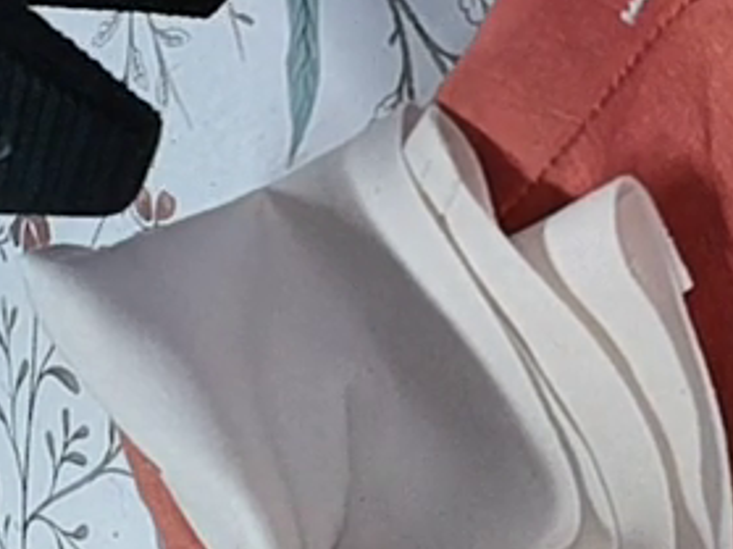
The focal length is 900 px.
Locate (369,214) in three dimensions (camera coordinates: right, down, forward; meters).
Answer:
(0.000, -0.007, 0.105)

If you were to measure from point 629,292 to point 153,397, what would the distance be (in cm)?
5.1

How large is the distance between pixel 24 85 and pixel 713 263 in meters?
0.070

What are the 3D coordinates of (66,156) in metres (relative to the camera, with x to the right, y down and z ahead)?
(-0.030, -0.012, 0.086)

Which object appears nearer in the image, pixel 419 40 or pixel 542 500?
pixel 542 500

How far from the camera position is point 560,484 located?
90 millimetres

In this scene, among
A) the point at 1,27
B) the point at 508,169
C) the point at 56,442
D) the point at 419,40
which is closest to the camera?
the point at 1,27

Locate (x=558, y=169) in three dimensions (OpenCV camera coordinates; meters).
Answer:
(0.021, -0.011, 0.094)

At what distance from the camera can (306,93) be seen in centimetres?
13.5

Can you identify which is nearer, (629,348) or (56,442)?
(629,348)

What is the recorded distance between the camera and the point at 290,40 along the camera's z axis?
0.447 feet

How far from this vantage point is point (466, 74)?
0.096 meters

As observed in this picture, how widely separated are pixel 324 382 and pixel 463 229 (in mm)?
24

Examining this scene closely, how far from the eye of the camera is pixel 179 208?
154 millimetres

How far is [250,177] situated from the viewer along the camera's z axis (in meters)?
0.143

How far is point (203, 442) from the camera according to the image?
9.4cm

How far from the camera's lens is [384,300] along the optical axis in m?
0.104

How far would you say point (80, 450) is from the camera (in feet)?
0.586

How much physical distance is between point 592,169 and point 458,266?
0.018 m

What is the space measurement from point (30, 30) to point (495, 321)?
0.056 metres

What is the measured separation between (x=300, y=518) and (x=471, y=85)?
0.050 meters

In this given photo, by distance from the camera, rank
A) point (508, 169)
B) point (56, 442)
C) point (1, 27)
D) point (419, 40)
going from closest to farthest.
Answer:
point (1, 27) → point (508, 169) → point (419, 40) → point (56, 442)

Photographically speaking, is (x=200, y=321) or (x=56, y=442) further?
(x=56, y=442)
